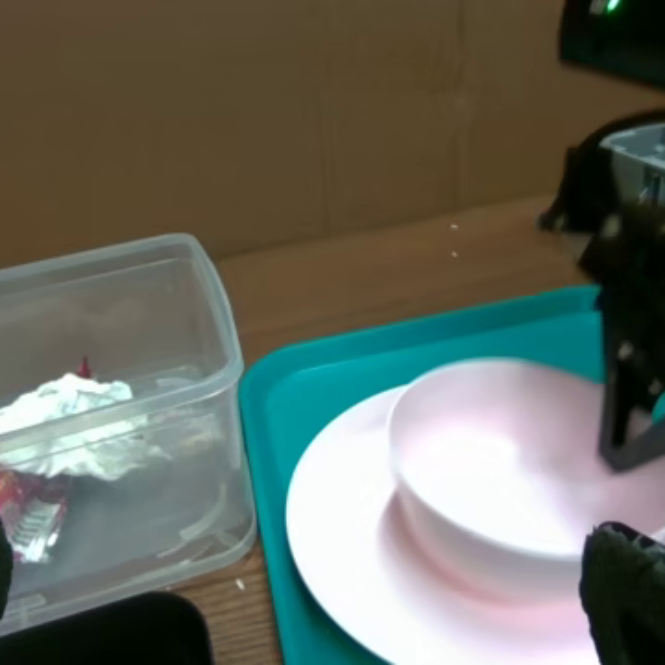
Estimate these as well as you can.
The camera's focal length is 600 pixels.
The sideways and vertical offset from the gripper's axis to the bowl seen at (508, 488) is 106 millimeters right and 130 millimeters down.
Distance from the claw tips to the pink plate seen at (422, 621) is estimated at 183 millimeters.
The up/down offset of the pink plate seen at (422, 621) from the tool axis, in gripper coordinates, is 144 millimeters down.
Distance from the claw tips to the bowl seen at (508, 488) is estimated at 236 millimeters.
